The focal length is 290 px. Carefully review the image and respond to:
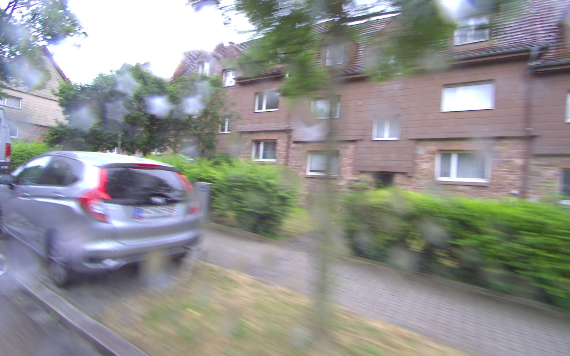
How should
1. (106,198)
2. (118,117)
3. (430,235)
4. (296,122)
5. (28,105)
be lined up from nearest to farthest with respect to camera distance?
1. (106,198)
2. (430,235)
3. (118,117)
4. (296,122)
5. (28,105)

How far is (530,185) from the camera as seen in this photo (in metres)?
10.4

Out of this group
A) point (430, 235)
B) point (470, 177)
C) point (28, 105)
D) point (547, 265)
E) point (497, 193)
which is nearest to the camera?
point (547, 265)

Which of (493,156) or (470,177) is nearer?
(493,156)

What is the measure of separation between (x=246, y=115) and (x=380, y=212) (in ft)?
42.8

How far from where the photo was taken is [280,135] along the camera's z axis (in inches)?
625

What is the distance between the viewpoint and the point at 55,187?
3.53 m

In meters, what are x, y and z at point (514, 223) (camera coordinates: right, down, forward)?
(3.36, 0.53, 4.30)

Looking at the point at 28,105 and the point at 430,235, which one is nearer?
the point at 430,235

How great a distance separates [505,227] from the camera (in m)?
4.38

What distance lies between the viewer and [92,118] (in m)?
11.9

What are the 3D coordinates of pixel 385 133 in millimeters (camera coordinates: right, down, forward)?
(4438, -2252, 13140)

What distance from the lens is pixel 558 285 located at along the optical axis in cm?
417

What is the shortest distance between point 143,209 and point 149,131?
11.3m

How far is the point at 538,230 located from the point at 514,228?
0.28 m

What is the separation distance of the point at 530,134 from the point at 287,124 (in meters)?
9.97

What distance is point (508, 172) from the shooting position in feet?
35.2

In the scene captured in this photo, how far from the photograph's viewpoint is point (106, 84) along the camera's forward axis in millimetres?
11621

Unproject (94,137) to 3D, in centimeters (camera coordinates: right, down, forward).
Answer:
(-768, -187, 1175)

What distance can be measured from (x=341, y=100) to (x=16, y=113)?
37402 mm

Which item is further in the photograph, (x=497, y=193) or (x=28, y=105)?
(x=28, y=105)

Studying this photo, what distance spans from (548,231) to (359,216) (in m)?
2.75

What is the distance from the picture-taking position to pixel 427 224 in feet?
17.0
